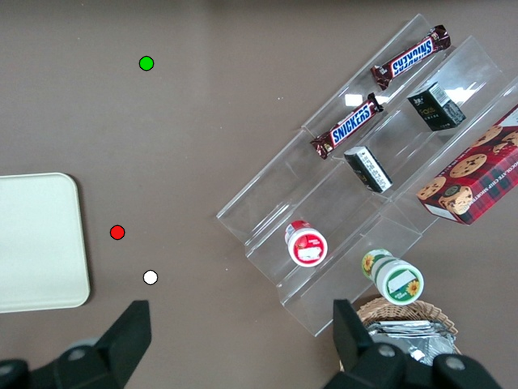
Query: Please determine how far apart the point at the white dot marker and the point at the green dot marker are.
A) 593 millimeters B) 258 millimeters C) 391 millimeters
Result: C
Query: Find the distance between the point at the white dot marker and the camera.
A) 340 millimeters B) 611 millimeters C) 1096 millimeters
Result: B
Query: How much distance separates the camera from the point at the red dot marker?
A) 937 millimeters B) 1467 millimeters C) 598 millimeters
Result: C
